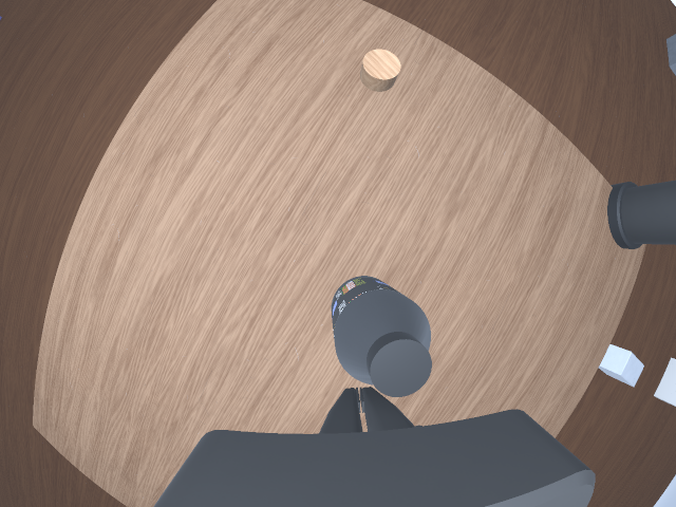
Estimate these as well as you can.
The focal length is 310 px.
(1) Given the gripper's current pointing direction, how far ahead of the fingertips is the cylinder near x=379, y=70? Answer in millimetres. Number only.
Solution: 91
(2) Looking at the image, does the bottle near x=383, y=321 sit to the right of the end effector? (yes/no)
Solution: Yes
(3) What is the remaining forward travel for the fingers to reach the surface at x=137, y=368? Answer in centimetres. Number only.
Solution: 11.1
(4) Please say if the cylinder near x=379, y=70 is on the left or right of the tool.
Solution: right
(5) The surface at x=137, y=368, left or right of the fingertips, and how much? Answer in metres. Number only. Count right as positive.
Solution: -0.227
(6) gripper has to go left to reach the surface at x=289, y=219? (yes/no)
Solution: Yes
